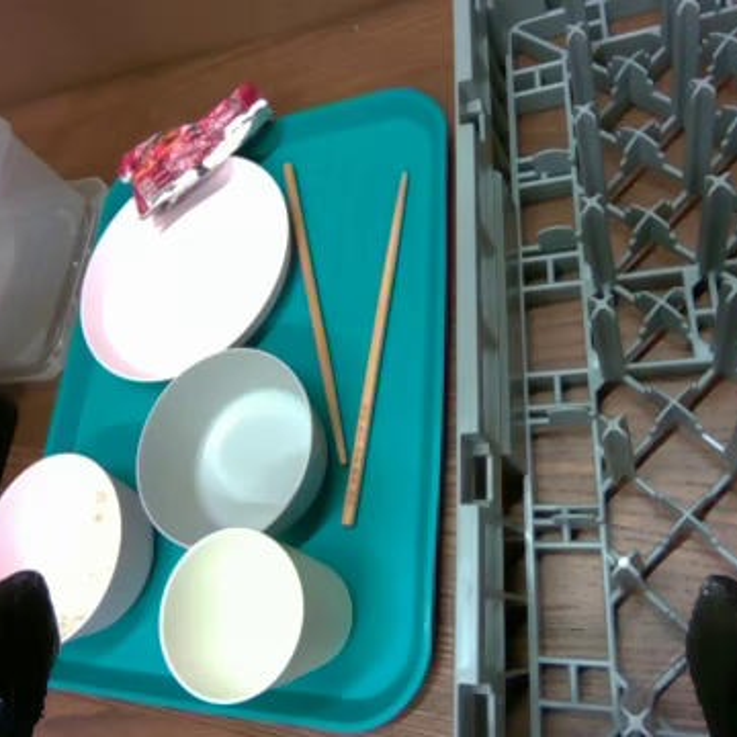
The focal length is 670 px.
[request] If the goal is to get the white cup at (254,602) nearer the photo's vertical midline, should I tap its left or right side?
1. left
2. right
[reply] 1
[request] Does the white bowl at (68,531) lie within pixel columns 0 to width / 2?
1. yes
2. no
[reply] 1
